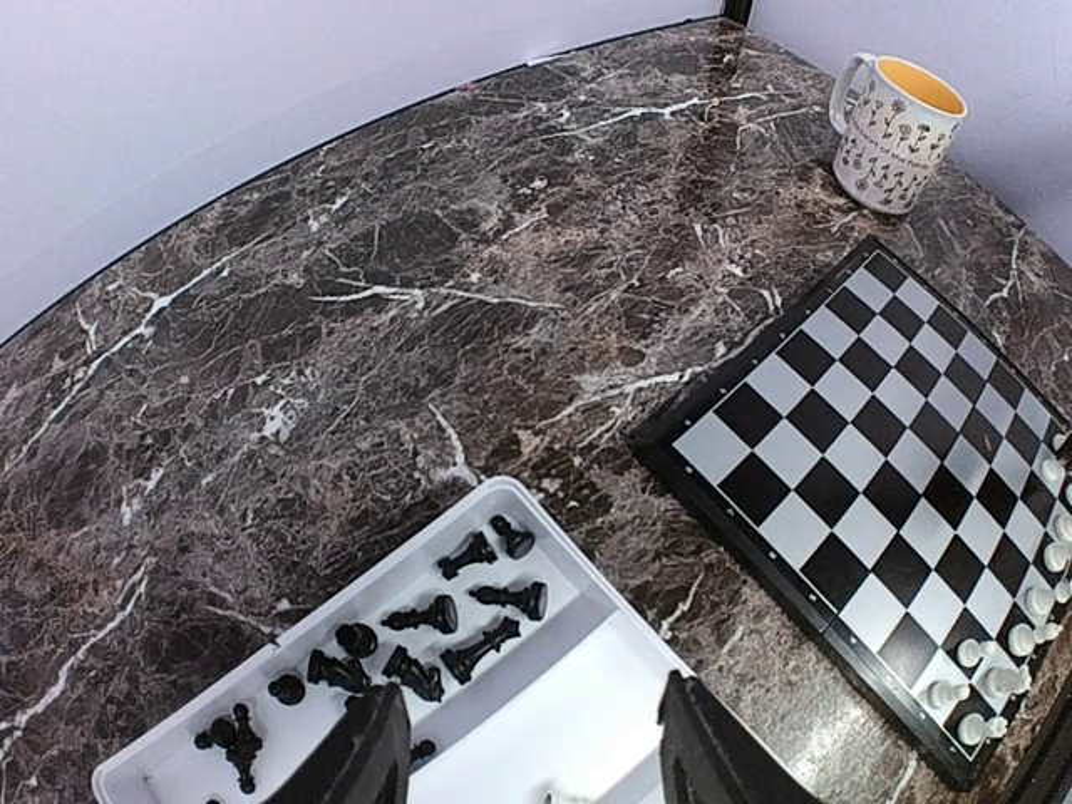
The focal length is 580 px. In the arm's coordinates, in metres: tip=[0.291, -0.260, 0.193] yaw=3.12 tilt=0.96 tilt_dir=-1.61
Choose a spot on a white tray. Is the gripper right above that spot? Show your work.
White tray: pixel (553, 719)
Going straight down, the gripper lands at: (525, 712)
Error right in the image ≈ 0.013 m
Error up in the image ≈ -0.004 m
Image right, in the arm's axes = (cos(yaw), sin(yaw)) = (cos(3.12), sin(3.12)) = (-1.000, 0.022)
Image up, in the arm's axes = (-sin(yaw), cos(yaw)) = (-0.022, -1.000)
Move = error right * image right + error up * image up = 0.013 * (-1.000, 0.022) + (-0.004) * (-0.022, -1.000) = (-0.013, 0.004) m
Target = tip + move = (0.291, -0.260) + (-0.013, 0.004) = (0.278, -0.256) m
Length of the move = sqrt((-0.013)^2 + 0.004^2) = 0.014 m
Lined up (within 0.02 m)? 0.014 < 0.02, so yes
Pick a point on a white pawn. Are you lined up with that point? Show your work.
White pawn: pixel (943, 694)
Going straight down, the gripper lands at: (525, 712)
Error right in the image ≈ 0.219 m
Error up in the image ≈ -0.022 m (as if seen from straight overhead; perspective puts the point's pixel above the landing spot)
Image right, in the arm's axes = (cos(yaw), sin(yaw)) = (cos(3.12), sin(3.12)) = (-1.000, 0.022)
Image up, in the arm's axes = (-sin(yaw), cos(yaw)) = (-0.022, -1.000)
Move = error right * image right + error up * image up = 0.219 * (-1.000, 0.022) + (-0.022) * (-0.022, -1.000) = (-0.219, 0.027) m
Target = tip + move = (0.291, -0.260) + (-0.219, 0.027) = (0.072, -0.233) m
Length of the move = sqrt((-0.219)^2 + 0.027^2) = 0.221 m
Lined up (within 0.02 m)? 0.221 >= 0.02, so no
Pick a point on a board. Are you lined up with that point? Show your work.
Board: pixel (861, 453)
Going straight down, the gripper lands at: (525, 712)
Error right in the image ≈ 0.197 m
Error up in the image ≈ 0.123 m
Image right, in the arm's axes = (cos(yaw), sin(yaw)) = (cos(3.12), sin(3.12)) = (-1.000, 0.022)
Image up, in the arm's axes = (-sin(yaw), cos(yaw)) = (-0.022, -1.000)
Move = error right * image right + error up * image up = 0.197 * (-1.000, 0.022) + 0.123 * (-0.022, -1.000) = (-0.200, -0.119) m
Target = tip + move = (0.291, -0.260) + (-0.200, -0.119) = (0.091, -0.379) m
Length of the move = sqrt((-0.200)^2 + (-0.119)^2) = 0.233 m
Lined up (within 0.02 m)? 0.233 >= 0.02, so no
